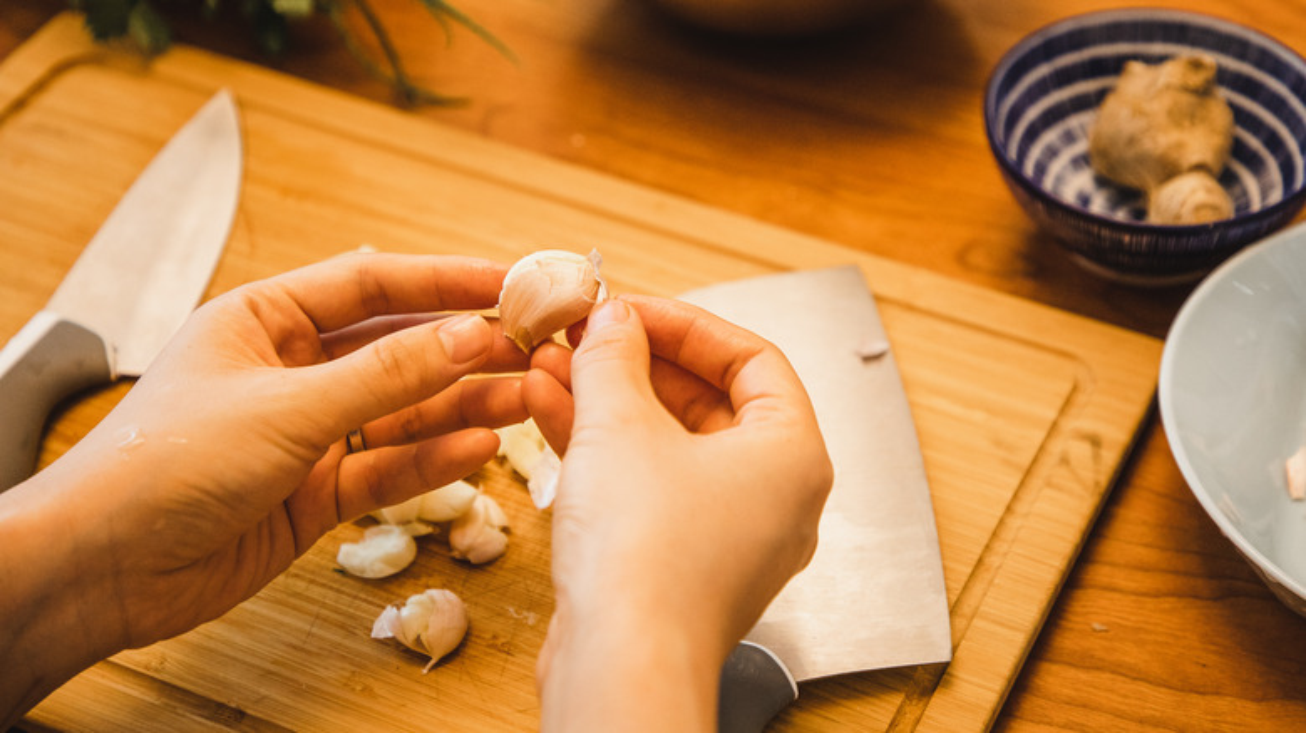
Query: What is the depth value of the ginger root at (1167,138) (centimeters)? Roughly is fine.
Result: That's 56cm.
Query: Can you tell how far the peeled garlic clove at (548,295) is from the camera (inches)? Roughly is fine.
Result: That's 19in.
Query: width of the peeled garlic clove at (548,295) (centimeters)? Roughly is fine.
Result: About 2cm.
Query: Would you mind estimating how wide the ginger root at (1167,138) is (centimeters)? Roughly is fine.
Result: About 5cm across.
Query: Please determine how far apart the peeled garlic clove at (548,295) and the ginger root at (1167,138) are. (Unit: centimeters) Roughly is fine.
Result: Straight line: 22cm.
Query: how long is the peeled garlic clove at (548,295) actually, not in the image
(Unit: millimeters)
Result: Maybe 33mm.
